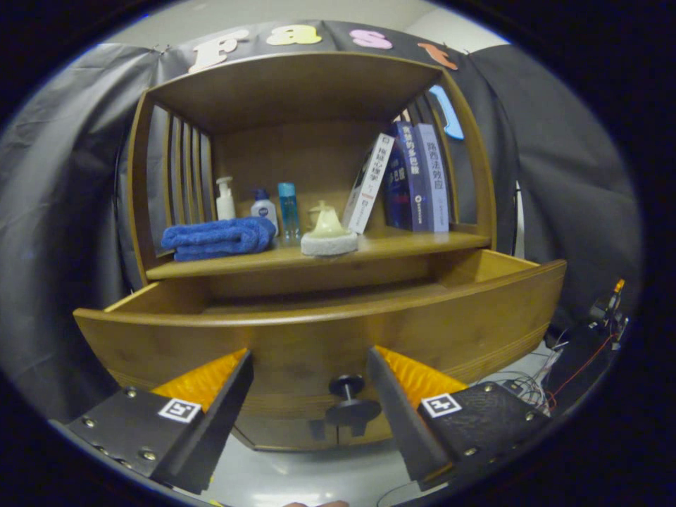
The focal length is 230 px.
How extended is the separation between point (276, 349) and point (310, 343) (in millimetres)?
23

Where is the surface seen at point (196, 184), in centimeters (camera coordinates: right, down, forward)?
(-32.1, -19.0, 43.8)

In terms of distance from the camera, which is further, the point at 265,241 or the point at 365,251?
the point at 265,241

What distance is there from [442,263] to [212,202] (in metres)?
0.560

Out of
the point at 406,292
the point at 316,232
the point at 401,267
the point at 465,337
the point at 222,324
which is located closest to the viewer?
the point at 222,324

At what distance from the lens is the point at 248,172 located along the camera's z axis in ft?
1.843

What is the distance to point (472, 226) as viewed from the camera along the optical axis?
1.134 ft

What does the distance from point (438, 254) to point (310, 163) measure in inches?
16.48

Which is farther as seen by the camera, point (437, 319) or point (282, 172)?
point (282, 172)

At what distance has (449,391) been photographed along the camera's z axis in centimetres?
7.9

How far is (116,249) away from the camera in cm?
47.8

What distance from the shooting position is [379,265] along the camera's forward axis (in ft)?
1.470

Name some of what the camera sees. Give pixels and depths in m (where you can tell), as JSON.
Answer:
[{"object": "countertop shelf", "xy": [404, 244], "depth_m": 0.310}, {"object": "dark round knob", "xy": [347, 407]}, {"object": "white pump bottle", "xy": [224, 199], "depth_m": 0.490}, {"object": "small blue-capped bottle", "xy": [263, 205], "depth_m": 0.520}, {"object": "folded blue towel", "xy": [217, 238], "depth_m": 0.302}, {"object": "grey round sponge", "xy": [329, 244], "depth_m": 0.268}]

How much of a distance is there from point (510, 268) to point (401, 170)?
12.00 inches

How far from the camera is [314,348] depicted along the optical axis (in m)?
0.138

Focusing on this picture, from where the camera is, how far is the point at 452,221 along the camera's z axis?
0.411m

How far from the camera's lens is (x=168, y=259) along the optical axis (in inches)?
12.12

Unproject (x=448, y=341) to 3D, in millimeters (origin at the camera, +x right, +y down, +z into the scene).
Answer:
(88, 76, 153)
